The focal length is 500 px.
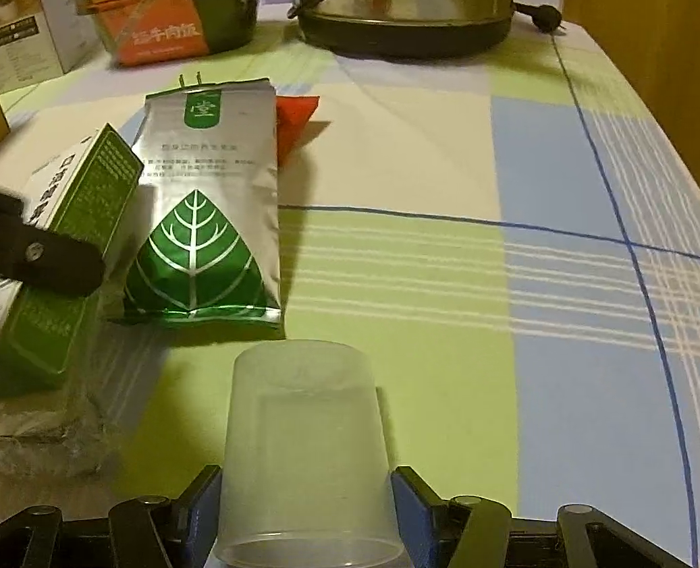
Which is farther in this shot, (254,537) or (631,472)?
(631,472)

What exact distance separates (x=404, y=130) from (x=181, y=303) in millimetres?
200

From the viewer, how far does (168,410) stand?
186 millimetres

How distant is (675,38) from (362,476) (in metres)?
0.71

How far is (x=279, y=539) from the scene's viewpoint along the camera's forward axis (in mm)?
108

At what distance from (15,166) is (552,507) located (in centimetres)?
44.1

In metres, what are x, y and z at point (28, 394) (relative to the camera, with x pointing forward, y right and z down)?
(0.146, -0.111, 0.035)

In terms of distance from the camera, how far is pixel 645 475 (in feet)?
0.52

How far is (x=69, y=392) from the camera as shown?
0.15 meters

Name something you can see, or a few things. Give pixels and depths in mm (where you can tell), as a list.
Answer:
- silver leaf pouch [209,214]: 222 mm
- upturned clear plastic cup [307,444]
- table [445,268]: 238 mm

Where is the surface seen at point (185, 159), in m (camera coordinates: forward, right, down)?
(0.231, -0.077, -0.062)

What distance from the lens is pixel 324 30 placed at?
0.43 meters

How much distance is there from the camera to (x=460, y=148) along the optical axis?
0.32m

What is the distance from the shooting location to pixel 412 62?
0.42 metres

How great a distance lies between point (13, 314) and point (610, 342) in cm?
23.1

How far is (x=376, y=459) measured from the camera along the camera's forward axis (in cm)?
12.6

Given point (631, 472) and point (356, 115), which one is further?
point (356, 115)

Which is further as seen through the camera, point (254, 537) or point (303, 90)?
point (303, 90)
